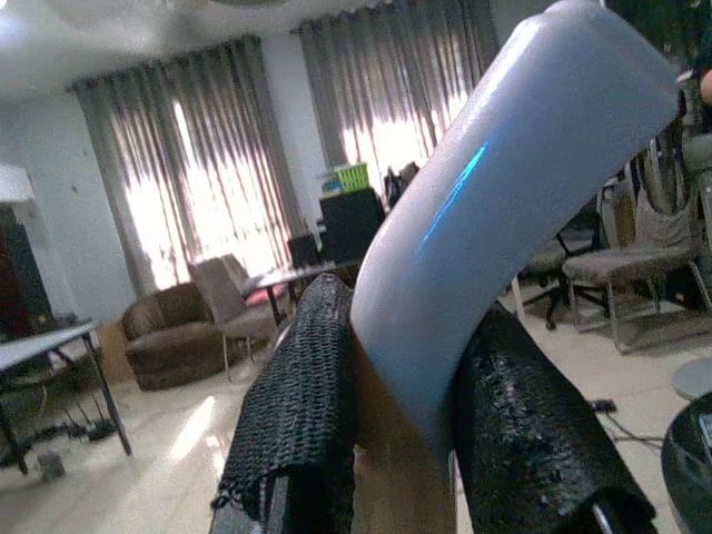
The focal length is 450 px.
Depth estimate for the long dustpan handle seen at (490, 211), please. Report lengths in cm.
Close to 6.8 cm.
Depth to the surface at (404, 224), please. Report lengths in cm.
7.4 cm, roughly.
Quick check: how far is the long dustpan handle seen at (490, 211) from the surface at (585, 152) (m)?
Around 0.016 m.
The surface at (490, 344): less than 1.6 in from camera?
No.
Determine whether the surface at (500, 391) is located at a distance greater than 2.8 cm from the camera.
Yes.
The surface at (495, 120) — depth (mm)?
I'd estimate 68 mm.
